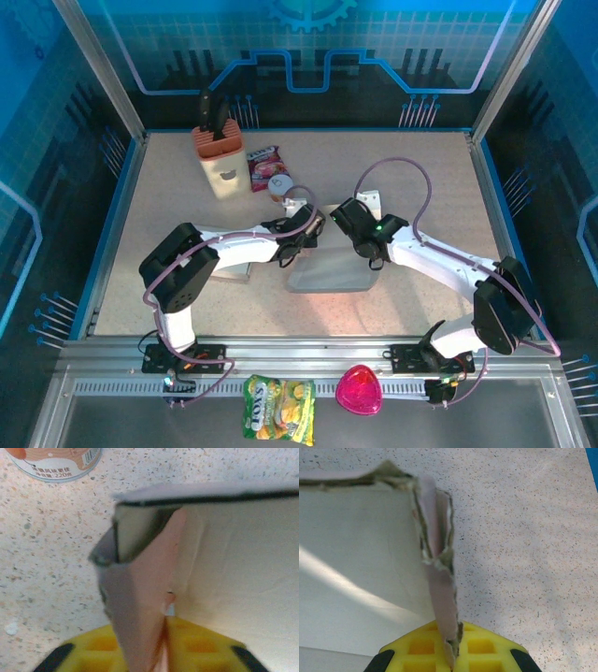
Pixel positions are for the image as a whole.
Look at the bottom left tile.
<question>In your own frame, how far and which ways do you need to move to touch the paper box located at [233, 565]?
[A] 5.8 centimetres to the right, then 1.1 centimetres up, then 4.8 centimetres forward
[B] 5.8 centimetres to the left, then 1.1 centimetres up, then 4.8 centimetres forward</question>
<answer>A</answer>
